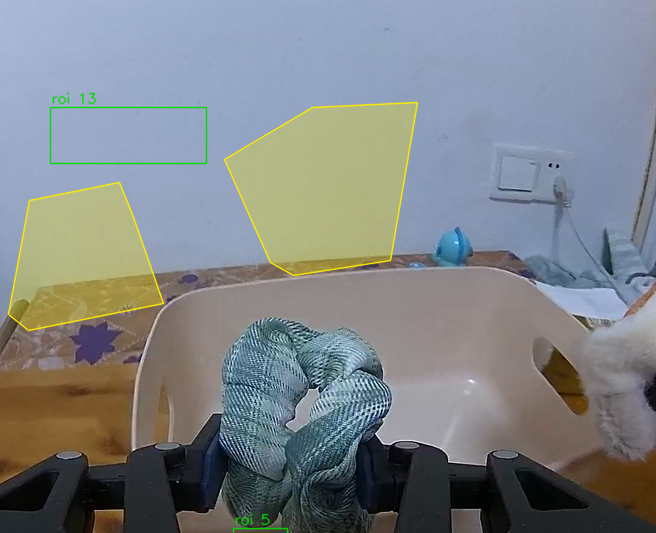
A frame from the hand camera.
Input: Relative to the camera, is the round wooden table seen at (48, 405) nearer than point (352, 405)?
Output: no
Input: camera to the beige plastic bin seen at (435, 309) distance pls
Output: 37.9 cm
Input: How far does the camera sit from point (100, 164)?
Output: 51.6 cm
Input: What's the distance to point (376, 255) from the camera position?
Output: 67.0 cm
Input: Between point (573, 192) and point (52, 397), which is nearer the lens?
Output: point (52, 397)
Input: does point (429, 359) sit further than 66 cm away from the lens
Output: no
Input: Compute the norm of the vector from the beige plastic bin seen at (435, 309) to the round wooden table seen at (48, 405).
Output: 37.1 cm
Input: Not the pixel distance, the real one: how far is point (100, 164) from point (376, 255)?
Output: 40.9 cm
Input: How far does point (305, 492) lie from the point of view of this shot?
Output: 10.7 cm
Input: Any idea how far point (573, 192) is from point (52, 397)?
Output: 82.7 cm
